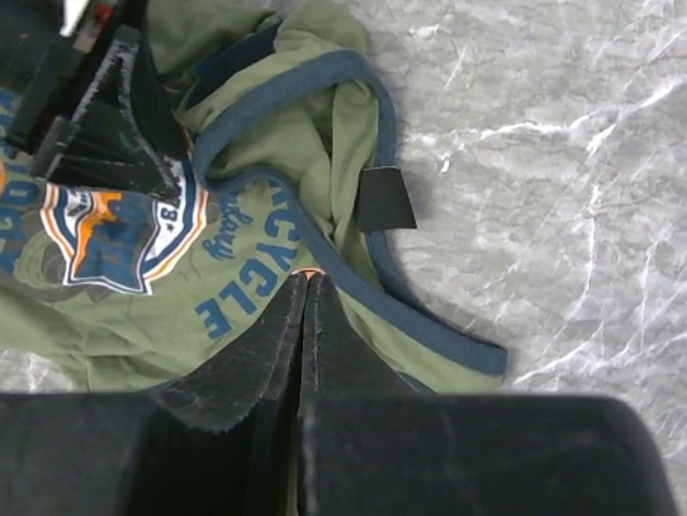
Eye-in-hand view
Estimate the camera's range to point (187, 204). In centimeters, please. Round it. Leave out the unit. 39
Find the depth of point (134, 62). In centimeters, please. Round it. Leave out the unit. 27
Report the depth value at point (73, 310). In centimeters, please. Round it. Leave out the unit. 41
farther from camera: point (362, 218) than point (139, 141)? yep
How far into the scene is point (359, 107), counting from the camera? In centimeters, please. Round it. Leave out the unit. 36
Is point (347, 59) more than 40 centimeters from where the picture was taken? nope
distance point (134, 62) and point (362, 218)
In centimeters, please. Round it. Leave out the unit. 16
